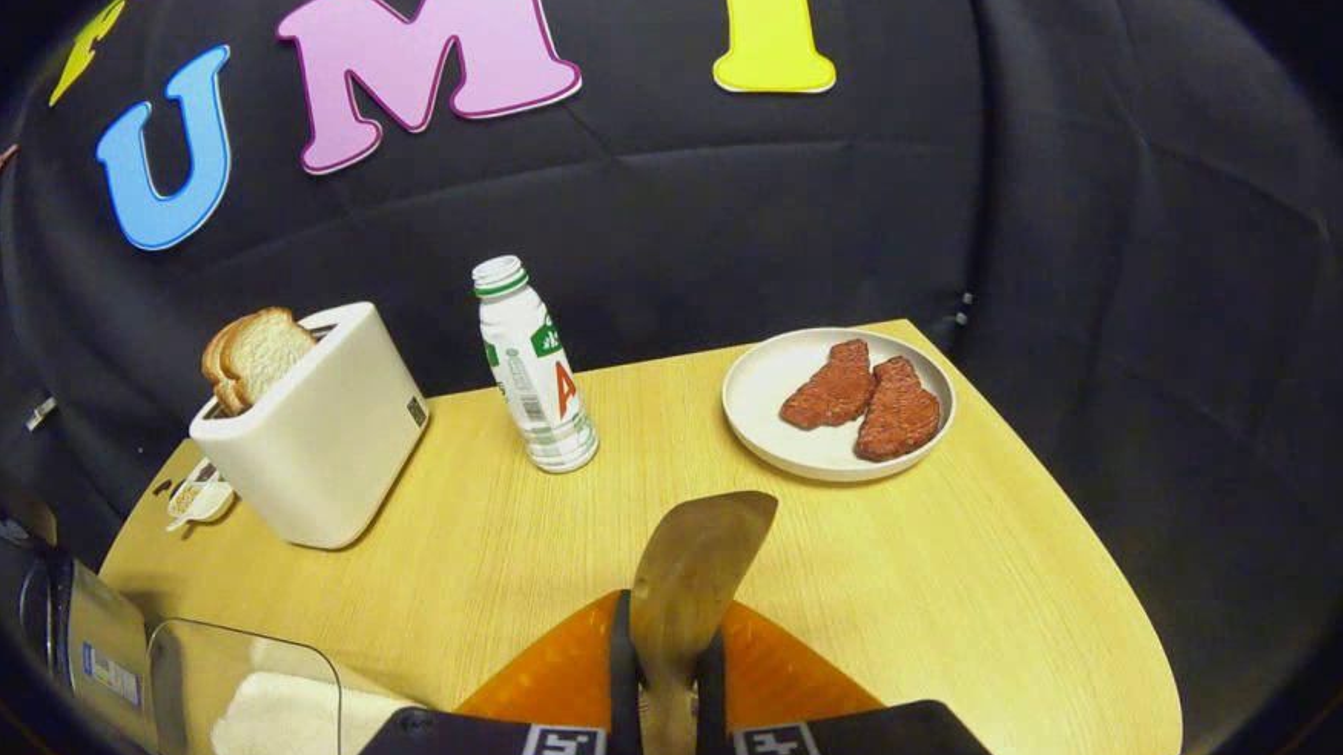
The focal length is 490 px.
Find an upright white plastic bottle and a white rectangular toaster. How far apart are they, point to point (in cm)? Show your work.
Upright white plastic bottle: at (533, 367), depth ≈ 35.9 cm
White rectangular toaster: at (313, 428), depth ≈ 33.0 cm
Offset across the image ≈ 20.0 cm
Depth offset = 35.9 - 33.0 = 2.9 cm
Straight-line distance = √(offset across the image² + depth offset²) = √(20.0² + 2.9²) = 20.2 cm
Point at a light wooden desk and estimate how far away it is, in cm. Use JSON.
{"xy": [998, 582], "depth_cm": 23.5}
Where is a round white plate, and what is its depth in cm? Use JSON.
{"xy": [769, 396], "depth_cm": 44.1}
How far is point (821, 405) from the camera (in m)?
0.397
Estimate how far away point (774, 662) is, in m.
0.092
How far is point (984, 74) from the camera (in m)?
0.479
